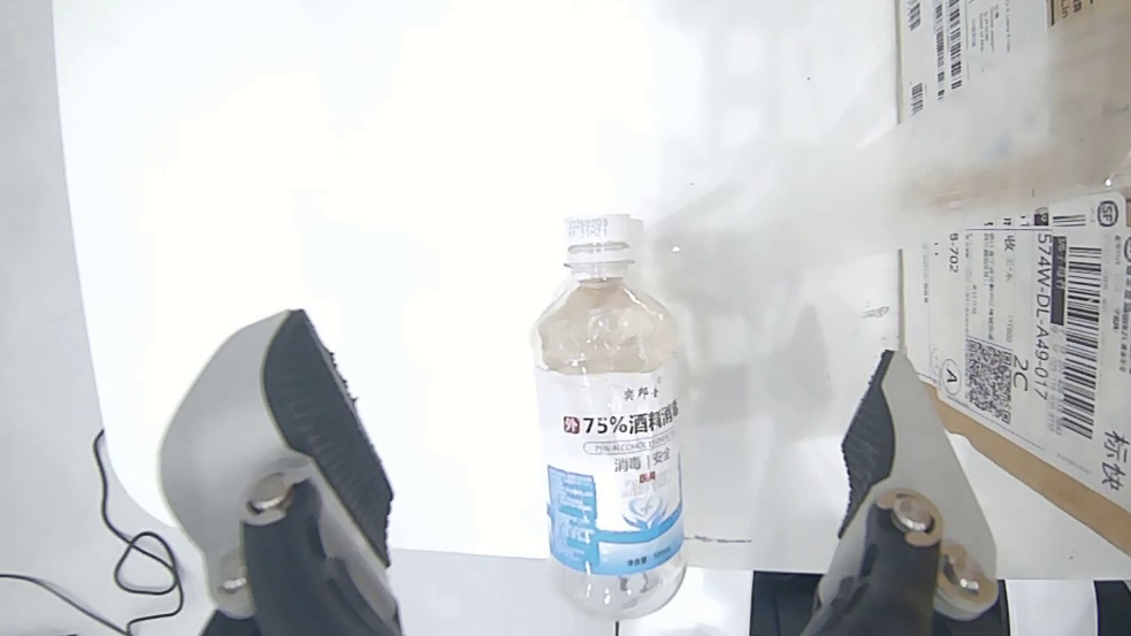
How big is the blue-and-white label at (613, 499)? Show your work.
Real size ≈ 8.8 cm
Endpoints: (607, 375), (617, 574)
Apparent size = sqrt((617 - 607)^2 + (574 - 375)^2) = 199 px
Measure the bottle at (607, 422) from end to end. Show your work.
Real size ≈ 17.7 cm
Endpoints: (602, 215), (613, 617)
Apparent size = sqrt((613 - 602)^2 + (617 - 215)^2) = 402 px
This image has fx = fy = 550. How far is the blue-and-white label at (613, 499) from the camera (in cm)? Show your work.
Distance = focal length * real size / apparent size = 550 * 8.8 / 199 = 24.3 cm
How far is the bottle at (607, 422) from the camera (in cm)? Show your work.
Distance = focal length * real size / apparent size = 550 * 17.7 / 402 = 24.2 cm
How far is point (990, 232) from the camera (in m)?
0.19
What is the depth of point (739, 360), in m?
0.28
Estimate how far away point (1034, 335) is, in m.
0.17
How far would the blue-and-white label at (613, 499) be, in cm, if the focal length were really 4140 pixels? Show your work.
Distance = focal length * real size / apparent size = 4140 * 8.8 / 199 = 183.1 cm
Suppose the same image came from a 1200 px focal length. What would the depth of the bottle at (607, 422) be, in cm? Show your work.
Distance = focal length * real size / apparent size = 1200 * 17.7 / 402 = 52.8 cm
